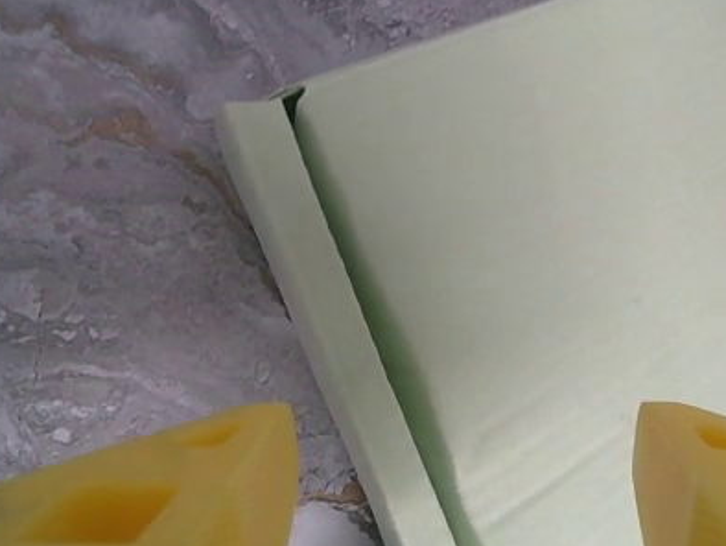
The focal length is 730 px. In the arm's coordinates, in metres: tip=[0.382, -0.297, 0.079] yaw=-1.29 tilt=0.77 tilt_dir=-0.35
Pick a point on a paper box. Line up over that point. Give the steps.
Paper box: pixel (562, 214)
Going straight down, the gripper lands at: (398, 417)
Offset right in the image ≈ 0.031 m
Offset up in the image ≈ 0.033 m
Image right, in the arm's axes = (cos(yaw), sin(yaw)) = (cos(-1.29), sin(-1.29)) = (0.277, -0.961)
Image up, in the arm's axes = (-sin(yaw), cos(yaw)) = (0.961, 0.277)
Move = offset right × image right + offset up × image up = 0.031 × (0.277, -0.961) + 0.033 × (0.961, 0.277) = (0.040, -0.021) m
New position = tip + move = (0.382, -0.297) + (0.040, -0.021) = (0.422, -0.318) m
Distance to move = √(0.040² + (-0.021)²) = 0.045 m
Lined up already (within 0.02 m)? 0.045 ≥ 0.02, so no
